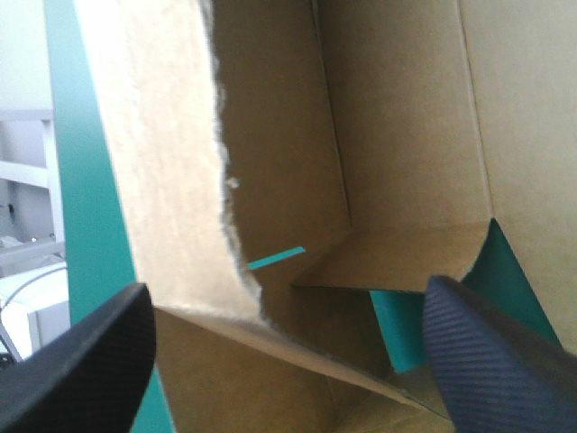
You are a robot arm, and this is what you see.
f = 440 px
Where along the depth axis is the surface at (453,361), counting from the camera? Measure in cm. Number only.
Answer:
10.2
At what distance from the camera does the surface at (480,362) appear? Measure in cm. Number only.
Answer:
8.9
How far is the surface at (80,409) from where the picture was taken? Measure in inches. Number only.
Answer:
3.2
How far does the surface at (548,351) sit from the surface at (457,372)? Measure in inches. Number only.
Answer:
0.9
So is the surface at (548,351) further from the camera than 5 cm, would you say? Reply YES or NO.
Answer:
YES
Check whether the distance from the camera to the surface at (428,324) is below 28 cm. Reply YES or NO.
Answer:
YES
